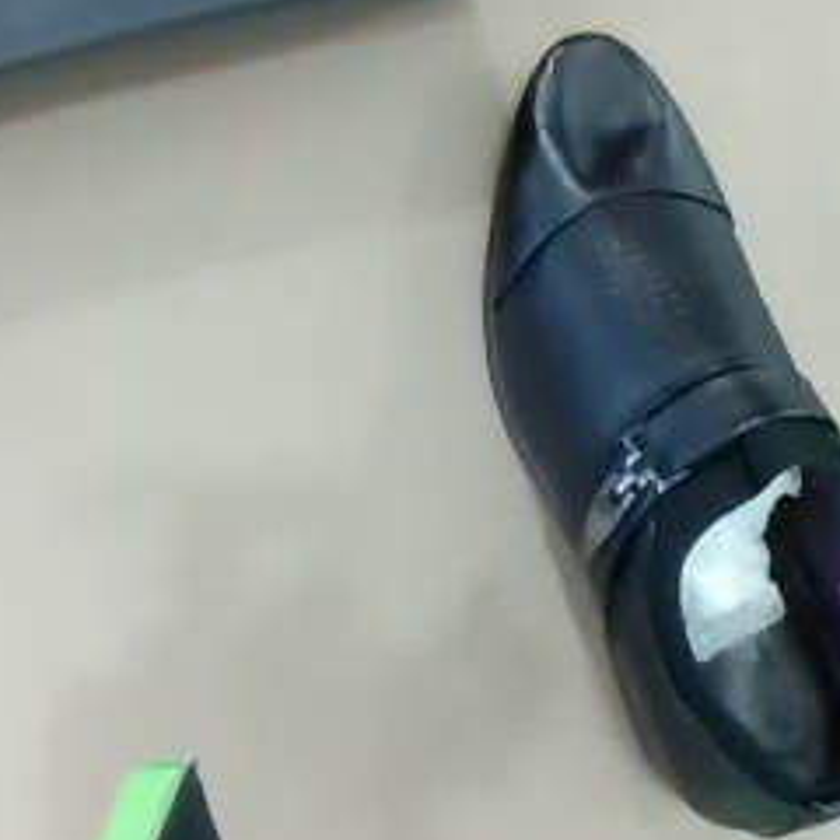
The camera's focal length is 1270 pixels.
Q: Would you mind estimating how wide the glossy black leather dress shoe near (680, 449) is? Report lengths in m. Leave out the unit.
A: 0.091
Q: Longest visible extent of the glossy black leather dress shoe near (680, 449)? Report lengths in m. Leave out the unit.
A: 0.259
